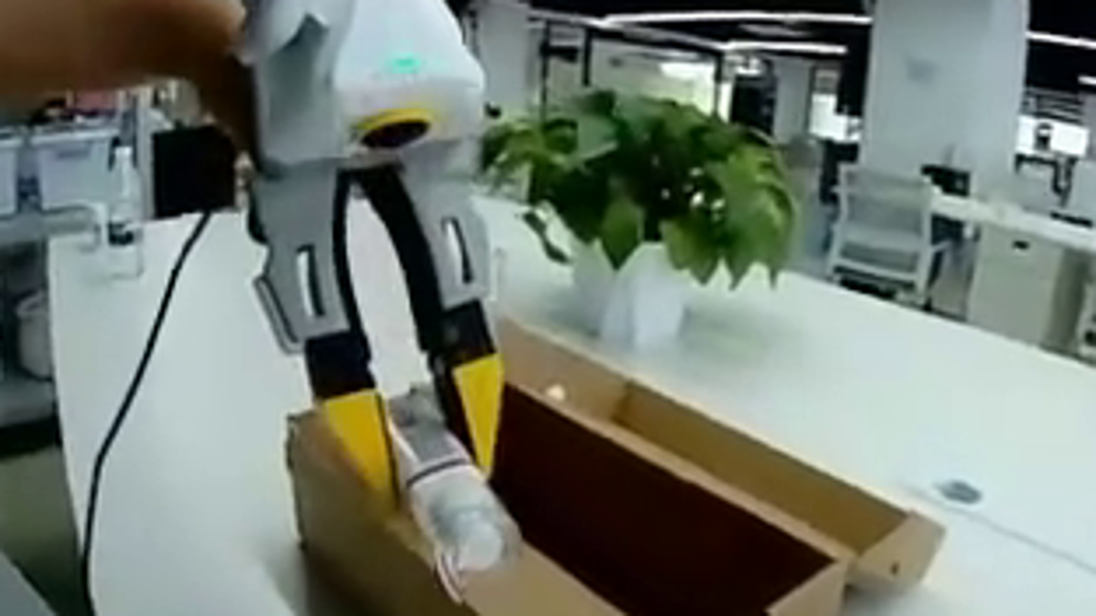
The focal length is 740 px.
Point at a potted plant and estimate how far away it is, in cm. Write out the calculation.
Location: (670, 197)
Endpoints: (592, 93), (702, 280)
Apparent span = √((702 − 592)² + (280 − 93)²) = 217 px
Actual span ≈ 24.2 cm
Distance = focal length × actual span / apparent span = 740 × 24.2 / 217 = 82.5 cm
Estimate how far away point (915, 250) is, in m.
3.222
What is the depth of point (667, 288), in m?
0.890
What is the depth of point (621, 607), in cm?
41.2
